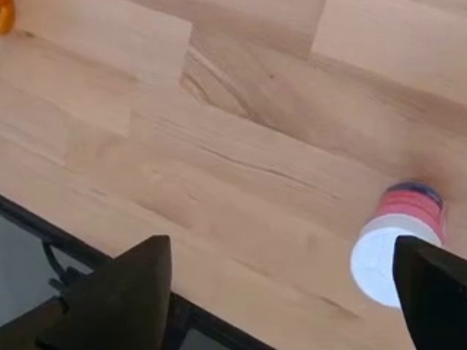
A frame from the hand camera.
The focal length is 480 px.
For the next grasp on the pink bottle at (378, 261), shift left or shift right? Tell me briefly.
I'm going with right.

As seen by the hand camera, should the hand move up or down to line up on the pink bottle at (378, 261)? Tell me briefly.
It's down.

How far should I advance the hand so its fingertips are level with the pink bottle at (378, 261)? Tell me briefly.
The pink bottle at (378, 261) is 82 millimeters ahead.

